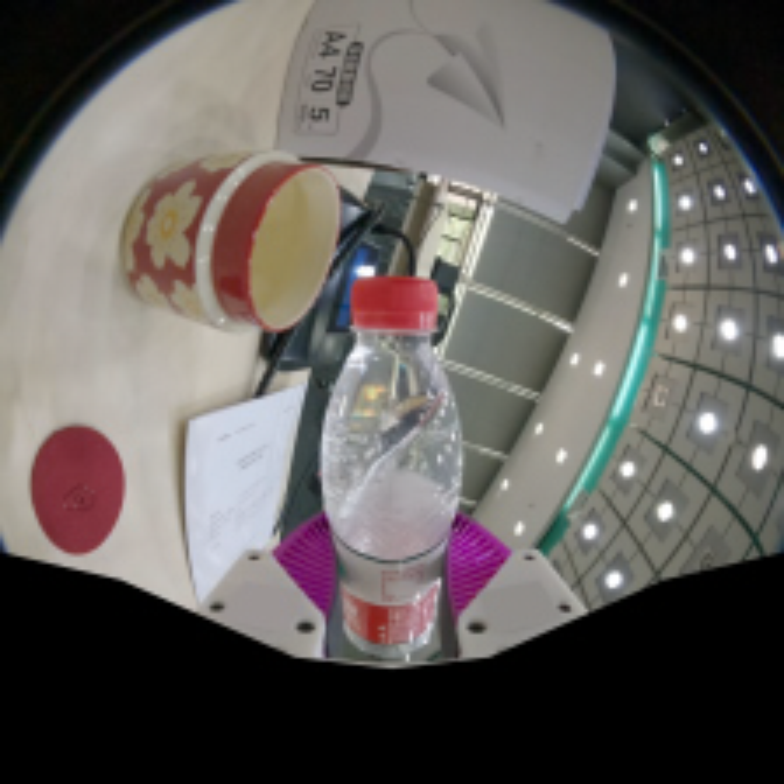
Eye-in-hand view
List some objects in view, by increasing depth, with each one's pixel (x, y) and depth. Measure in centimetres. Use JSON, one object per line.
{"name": "red floral cup", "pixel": [229, 243], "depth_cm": 8.5}
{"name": "white paper ream", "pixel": [236, 460], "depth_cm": 27.7}

